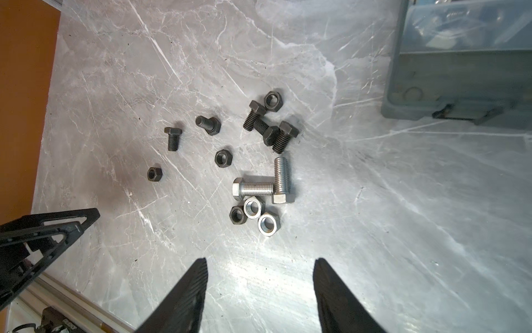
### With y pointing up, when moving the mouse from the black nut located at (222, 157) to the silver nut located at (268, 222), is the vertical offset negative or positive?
negative

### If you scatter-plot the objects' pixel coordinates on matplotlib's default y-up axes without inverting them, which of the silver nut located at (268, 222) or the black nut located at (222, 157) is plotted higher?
the silver nut

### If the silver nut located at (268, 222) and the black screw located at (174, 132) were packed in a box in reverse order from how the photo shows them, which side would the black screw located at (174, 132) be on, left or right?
right

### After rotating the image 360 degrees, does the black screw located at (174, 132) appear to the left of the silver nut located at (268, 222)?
yes

